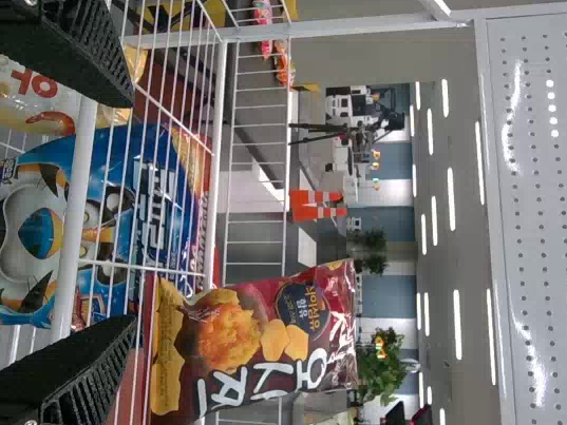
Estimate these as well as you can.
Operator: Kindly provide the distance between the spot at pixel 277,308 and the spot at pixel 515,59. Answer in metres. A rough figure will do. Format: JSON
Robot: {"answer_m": 0.42}
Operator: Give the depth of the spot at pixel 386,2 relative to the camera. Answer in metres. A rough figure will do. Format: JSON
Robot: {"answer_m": 1.88}
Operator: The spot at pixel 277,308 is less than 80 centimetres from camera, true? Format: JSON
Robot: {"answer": true}
